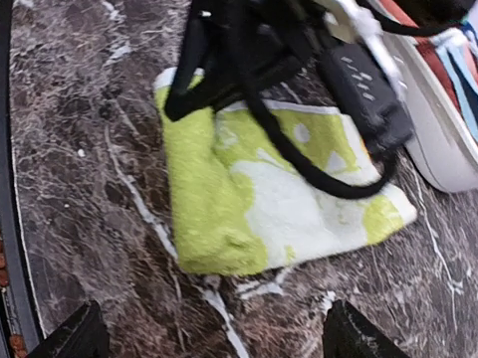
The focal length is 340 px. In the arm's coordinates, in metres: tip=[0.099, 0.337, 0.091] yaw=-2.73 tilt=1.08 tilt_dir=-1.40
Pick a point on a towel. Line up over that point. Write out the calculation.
Towel: at (249, 217)
Going straight down, the gripper lands at: (153, 330)
Offset right in the image ≈ 0.046 m
Offset up in the image ≈ 0.063 m
Image right, in the arm's axes = (cos(yaw), sin(yaw)) = (cos(-2.73), sin(-2.73)) = (-0.916, -0.400)
Image up, in the arm's axes = (-sin(yaw), cos(yaw)) = (0.400, -0.916)
Move = offset right · image right + offset up · image up = 0.046 · (-0.916, -0.400) + 0.063 · (0.400, -0.916) = (-0.017, -0.076) m
Target = tip + move = (0.099, 0.337) + (-0.017, -0.076) = (0.082, 0.261) m
Length of the move = √((-0.017)² + (-0.076)²) = 0.078 m
Lined up before moving (within 0.02 m)? 0.078 ≥ 0.02, so no
